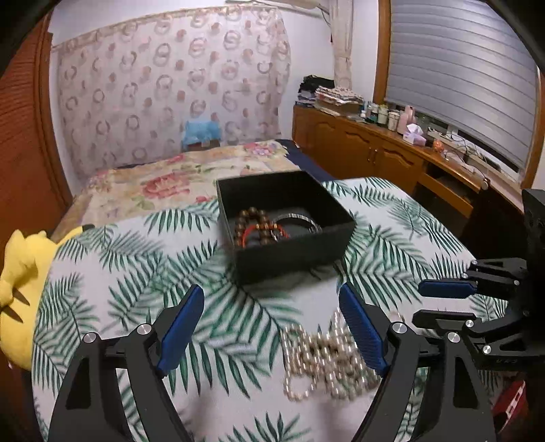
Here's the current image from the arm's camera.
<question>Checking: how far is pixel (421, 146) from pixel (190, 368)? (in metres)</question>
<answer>about 1.544 m</answer>
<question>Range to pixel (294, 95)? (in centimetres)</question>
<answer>about 187.3 cm</answer>
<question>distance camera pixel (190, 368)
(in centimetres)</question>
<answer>about 13.8 cm</answer>
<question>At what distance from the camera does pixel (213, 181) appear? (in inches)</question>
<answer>about 38.3 in</answer>
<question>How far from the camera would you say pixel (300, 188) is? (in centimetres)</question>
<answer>about 29.9 cm</answer>
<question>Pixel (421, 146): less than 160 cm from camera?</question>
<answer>yes</answer>
